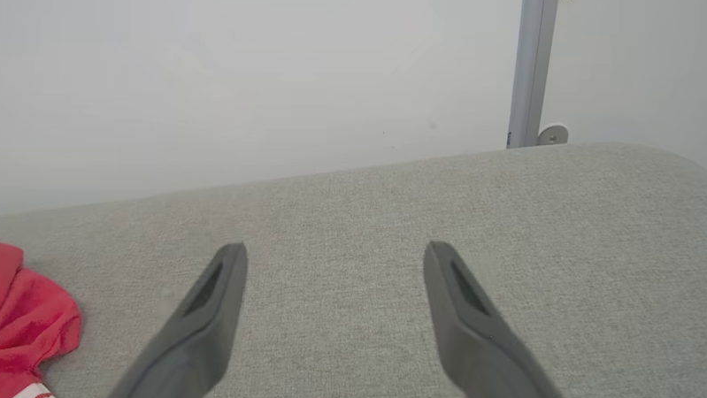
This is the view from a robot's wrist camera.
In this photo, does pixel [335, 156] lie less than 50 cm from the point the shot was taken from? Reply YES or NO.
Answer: NO.
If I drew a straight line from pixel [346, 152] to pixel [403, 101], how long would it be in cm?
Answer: 10.1
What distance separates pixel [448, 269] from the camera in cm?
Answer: 9.5
